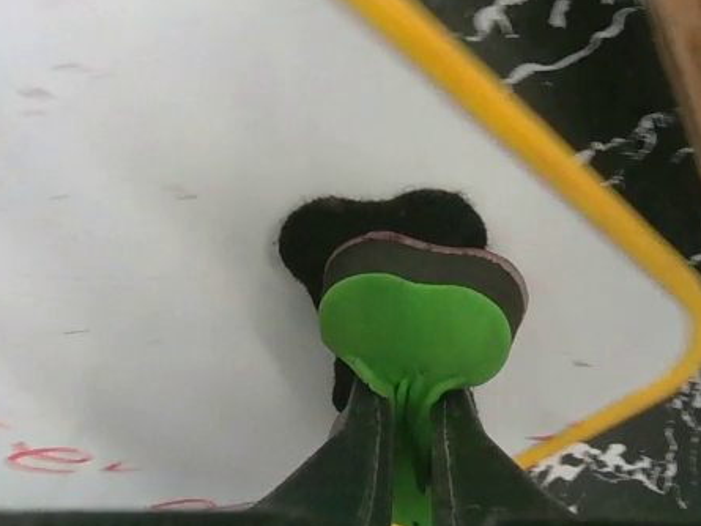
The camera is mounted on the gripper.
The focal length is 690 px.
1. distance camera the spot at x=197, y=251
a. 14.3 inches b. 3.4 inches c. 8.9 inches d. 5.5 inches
d
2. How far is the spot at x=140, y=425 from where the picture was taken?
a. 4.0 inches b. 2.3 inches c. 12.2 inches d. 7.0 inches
d
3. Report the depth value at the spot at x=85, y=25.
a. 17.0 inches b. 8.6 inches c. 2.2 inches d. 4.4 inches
d
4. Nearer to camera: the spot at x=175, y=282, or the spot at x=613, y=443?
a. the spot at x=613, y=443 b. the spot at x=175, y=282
b
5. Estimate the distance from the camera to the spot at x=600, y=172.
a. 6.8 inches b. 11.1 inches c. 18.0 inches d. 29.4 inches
b
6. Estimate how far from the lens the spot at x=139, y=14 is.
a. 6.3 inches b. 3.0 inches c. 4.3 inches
c
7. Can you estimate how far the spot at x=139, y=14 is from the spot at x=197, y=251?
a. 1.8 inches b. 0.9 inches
a
